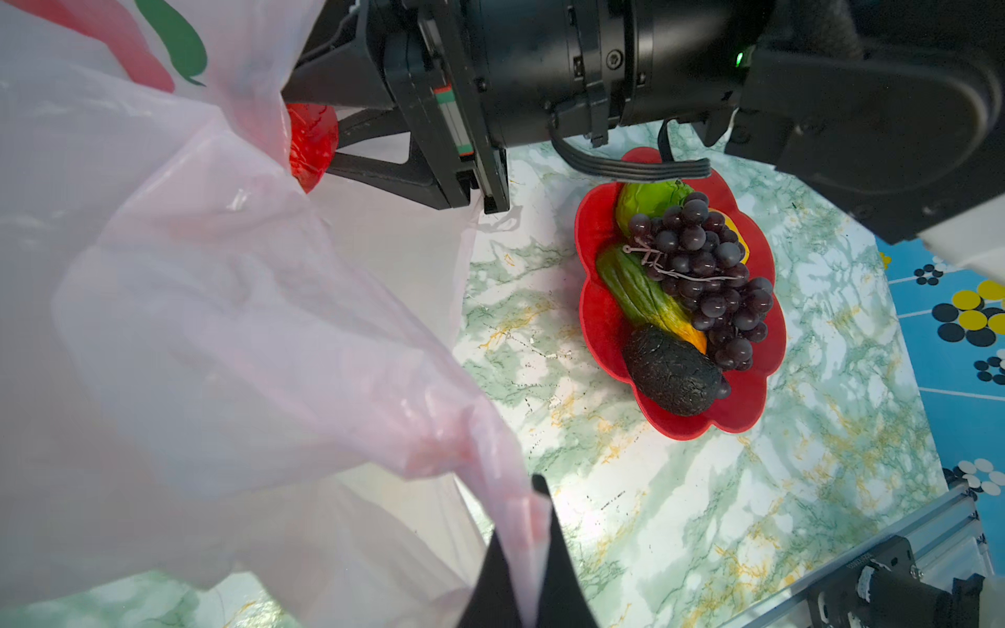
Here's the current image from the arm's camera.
Suppose the purple grapes at column 701, row 272 leans over sideways onto the red-yellow mango. Which side of the purple grapes at column 701, row 272 should be propped, right or left, camera's view? Left.
Assuming they are the same real size, which would fill less of this camera's frame, the red-yellow mango or the dark avocado? The dark avocado.
Should the camera pan right to bring the red-yellow mango to the centre of the shot? No.
Were the photo reflected across its horizontal midline, where would the dark avocado end up, right or left? Right.
